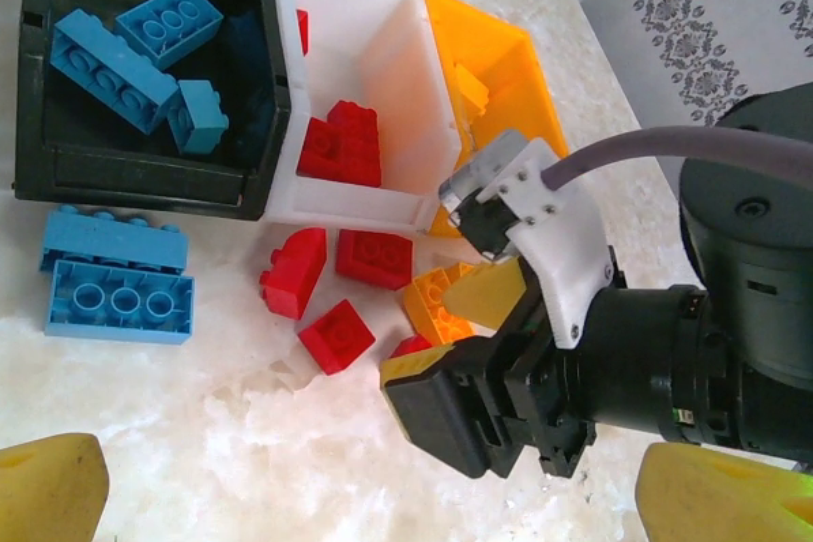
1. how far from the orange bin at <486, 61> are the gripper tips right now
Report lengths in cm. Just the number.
44.2
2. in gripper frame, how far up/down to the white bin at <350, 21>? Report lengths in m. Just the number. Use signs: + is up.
0.064
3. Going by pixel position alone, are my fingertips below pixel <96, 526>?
no
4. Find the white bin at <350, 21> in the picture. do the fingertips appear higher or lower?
lower
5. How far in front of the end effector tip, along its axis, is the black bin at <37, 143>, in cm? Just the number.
16.2
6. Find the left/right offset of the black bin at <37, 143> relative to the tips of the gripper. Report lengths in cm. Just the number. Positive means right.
-14.7
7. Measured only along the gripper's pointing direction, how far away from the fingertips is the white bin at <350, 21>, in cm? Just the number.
37.4
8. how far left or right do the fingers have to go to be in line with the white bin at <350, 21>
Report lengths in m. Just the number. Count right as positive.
-0.017
